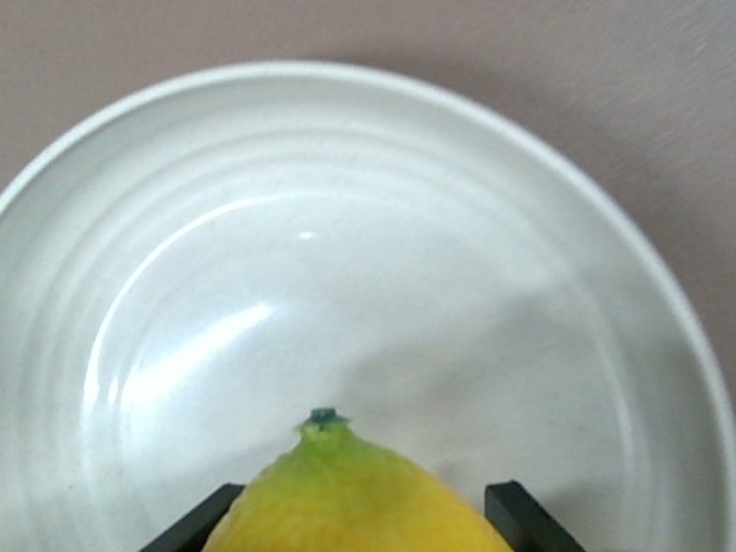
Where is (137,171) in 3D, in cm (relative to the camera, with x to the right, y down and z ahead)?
(-5.7, -2.6, 18.4)

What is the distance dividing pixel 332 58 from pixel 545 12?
0.056 metres

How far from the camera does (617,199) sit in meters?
0.174

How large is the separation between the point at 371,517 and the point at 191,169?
0.345ft

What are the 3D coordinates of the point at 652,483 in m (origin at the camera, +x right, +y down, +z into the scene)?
(0.069, 0.050, 0.173)

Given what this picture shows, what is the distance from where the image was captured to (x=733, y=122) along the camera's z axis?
16.6cm

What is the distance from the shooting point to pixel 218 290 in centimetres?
19.7

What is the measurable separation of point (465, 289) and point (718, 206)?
0.213 feet

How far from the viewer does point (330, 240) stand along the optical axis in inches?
7.35

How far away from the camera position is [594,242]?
0.167 meters

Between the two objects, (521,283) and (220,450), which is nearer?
(521,283)

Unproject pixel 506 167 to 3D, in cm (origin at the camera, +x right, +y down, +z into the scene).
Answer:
(3.3, -2.6, 16.8)

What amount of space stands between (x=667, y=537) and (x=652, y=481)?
13mm

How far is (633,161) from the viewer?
0.567 feet

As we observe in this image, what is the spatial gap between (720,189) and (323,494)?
11.9 centimetres

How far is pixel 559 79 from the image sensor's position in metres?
0.174

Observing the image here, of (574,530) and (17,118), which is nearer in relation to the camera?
(574,530)

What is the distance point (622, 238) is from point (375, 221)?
0.060 metres

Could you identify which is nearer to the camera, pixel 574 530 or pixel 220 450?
pixel 574 530

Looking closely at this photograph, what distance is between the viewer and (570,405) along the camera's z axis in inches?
6.98

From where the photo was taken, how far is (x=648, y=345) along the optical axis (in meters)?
0.168
